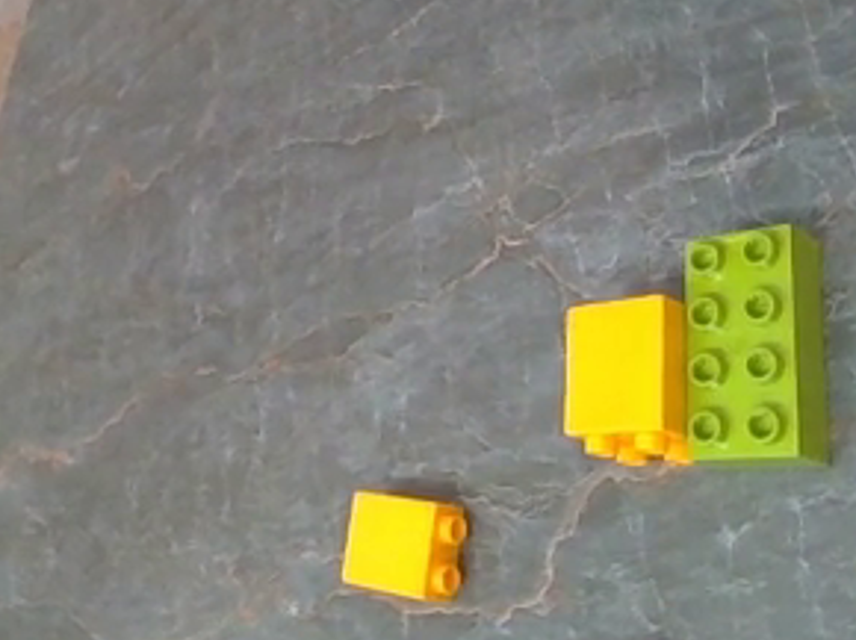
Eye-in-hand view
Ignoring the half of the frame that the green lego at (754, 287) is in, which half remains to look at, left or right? Left.
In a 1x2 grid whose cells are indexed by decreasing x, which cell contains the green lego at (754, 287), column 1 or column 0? Column 0.
